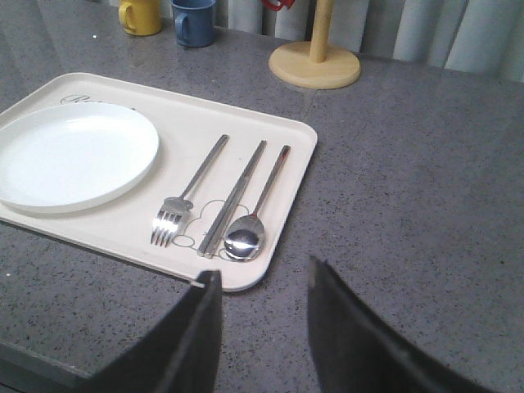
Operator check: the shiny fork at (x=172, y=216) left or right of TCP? Confirmed: left.
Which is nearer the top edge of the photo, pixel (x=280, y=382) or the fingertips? The fingertips are closer to the top edge than pixel (x=280, y=382).
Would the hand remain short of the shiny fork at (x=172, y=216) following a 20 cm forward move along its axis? Yes.
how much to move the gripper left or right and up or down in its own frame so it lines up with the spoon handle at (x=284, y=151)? It's 2.5 cm to the right and 6.1 cm down.
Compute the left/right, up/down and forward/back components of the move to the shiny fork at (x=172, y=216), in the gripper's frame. The fingertips will meet the shiny fork at (x=172, y=216) after a gripper-frame move of 9.1 cm to the left, 9.7 cm down and 26.5 cm forward.
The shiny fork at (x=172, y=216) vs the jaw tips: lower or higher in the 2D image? The shiny fork at (x=172, y=216) is higher in the 2D image.
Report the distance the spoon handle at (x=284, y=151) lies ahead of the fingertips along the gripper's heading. Around 37.6 cm to go.
